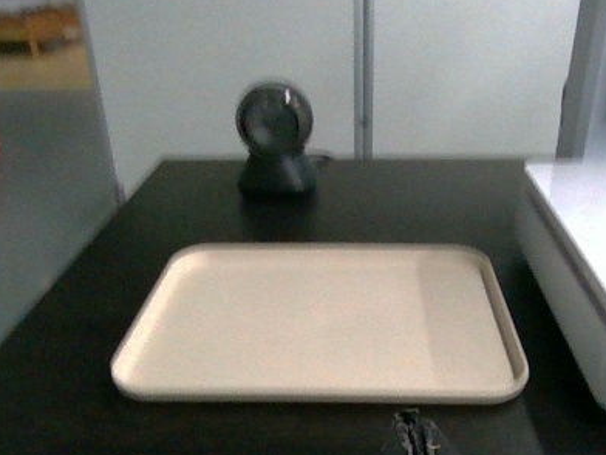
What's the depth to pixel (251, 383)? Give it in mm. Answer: approximately 446 millimetres
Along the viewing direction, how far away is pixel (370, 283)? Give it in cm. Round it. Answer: approximately 57 centimetres
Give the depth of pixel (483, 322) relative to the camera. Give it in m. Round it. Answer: approximately 0.50 metres
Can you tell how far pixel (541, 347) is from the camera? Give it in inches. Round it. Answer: approximately 18 inches
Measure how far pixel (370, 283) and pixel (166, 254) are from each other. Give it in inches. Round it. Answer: approximately 9 inches
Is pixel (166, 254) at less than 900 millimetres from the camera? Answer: yes
